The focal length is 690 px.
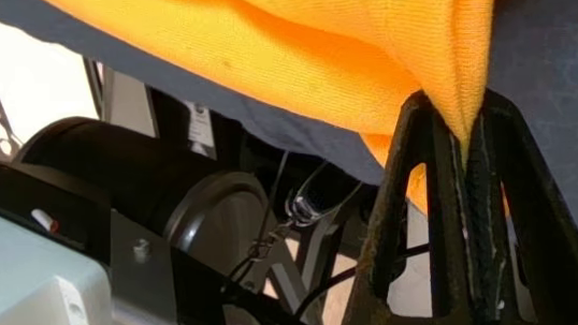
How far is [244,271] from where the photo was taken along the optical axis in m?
0.418

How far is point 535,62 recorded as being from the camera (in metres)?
0.146

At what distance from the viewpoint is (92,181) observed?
52.4 centimetres

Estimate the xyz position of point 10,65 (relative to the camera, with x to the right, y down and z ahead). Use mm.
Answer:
(-502, -181, 1370)

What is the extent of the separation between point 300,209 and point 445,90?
33.7 centimetres

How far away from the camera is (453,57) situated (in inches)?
4.38

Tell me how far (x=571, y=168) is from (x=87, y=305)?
33.3cm

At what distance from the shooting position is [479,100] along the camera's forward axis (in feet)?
0.374

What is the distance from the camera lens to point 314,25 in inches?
5.87

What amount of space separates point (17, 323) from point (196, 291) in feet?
0.323

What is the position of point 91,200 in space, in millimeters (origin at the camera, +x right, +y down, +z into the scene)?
(-126, 24, 488)

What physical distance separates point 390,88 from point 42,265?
1.098 ft

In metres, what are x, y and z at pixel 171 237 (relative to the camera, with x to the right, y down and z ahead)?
(-0.076, 0.050, 0.493)

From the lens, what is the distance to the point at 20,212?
0.469 m

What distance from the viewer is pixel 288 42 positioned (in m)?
0.162

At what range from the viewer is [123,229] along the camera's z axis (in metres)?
0.454
